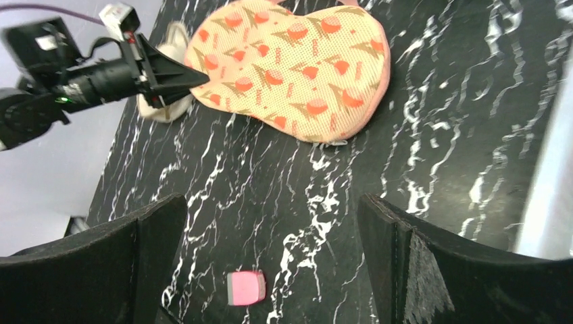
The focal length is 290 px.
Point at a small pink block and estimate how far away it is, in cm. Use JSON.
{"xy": [245, 281], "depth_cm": 39.3}
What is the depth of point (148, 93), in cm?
41.8
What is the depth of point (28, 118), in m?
0.357
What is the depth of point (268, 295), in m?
0.394
